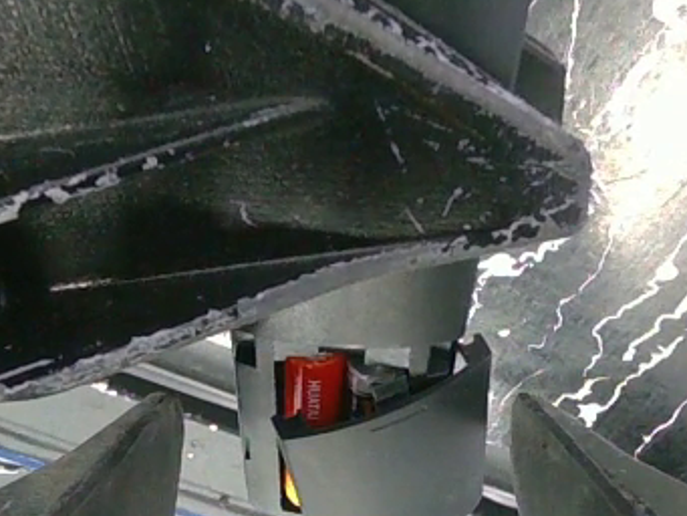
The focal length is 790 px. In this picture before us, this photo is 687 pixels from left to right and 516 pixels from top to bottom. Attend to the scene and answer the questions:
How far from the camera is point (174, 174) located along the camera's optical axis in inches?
3.50

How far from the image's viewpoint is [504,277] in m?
0.274

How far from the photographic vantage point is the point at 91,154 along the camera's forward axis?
8.1cm

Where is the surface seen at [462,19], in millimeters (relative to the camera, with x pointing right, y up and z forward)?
(13, 25, 86)

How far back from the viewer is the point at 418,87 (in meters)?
0.083

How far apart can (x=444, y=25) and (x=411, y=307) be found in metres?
0.042

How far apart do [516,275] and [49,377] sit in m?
0.207

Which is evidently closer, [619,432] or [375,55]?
[375,55]

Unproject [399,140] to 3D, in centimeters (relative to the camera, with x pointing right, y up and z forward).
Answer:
(0.6, 1.3, 8.7)

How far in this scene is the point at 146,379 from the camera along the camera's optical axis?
1.055 ft

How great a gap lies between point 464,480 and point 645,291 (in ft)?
0.501

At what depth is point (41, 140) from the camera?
84 mm

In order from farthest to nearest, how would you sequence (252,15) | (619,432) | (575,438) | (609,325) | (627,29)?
(619,432), (609,325), (627,29), (575,438), (252,15)

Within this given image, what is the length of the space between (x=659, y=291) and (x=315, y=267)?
8.27 inches

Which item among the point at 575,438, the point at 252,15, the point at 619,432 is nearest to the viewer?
the point at 252,15

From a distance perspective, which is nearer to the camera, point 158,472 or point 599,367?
point 158,472

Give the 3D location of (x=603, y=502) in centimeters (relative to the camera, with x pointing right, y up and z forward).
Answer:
(3.1, -2.9, 9.1)

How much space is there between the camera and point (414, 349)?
0.122 metres

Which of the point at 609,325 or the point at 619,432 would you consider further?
the point at 619,432

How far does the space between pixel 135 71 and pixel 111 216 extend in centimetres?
1.9

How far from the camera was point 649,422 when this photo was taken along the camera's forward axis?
1.008 ft

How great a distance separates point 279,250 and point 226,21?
2.9cm

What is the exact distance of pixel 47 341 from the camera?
9.3 cm
